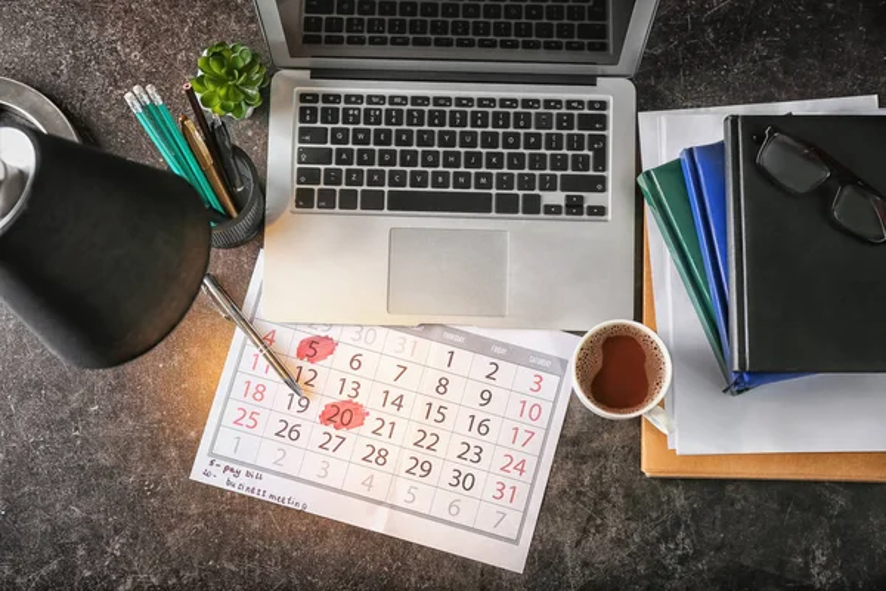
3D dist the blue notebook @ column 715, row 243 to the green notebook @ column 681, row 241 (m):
0.04
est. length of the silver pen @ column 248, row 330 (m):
0.13
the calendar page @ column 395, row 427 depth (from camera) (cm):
113
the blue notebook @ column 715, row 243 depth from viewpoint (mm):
1062
